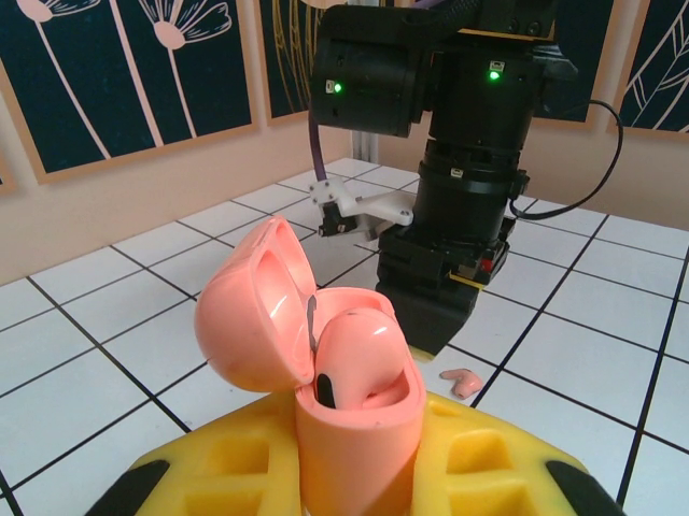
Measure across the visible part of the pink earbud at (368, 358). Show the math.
Physical span: about 1.5 cm
Opposite edges: (315, 358), (407, 358)
Span in pixels = 407 - 315 = 92 px
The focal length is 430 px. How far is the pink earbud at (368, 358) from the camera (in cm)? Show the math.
Distance = focal length * physical span / span in pixels = 430 * 1.5 / 92 = 7.0 cm
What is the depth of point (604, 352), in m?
0.363
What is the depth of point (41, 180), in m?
0.491
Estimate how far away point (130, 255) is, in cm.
54.7
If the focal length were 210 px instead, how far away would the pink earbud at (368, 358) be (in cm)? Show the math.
Distance = focal length * physical span / span in pixels = 210 * 1.5 / 92 = 3.4 cm
